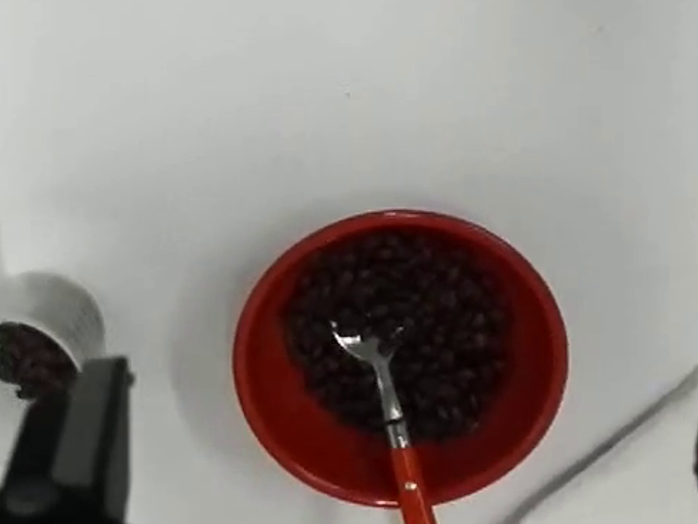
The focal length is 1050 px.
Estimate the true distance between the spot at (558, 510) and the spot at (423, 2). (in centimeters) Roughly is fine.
29 cm
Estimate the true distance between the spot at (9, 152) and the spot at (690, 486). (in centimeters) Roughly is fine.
41 cm
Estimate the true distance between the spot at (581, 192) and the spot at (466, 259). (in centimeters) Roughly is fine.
7 cm
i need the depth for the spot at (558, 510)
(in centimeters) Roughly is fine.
60 cm
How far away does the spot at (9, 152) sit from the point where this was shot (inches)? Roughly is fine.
21 in
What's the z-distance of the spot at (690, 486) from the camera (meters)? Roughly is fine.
0.60 m
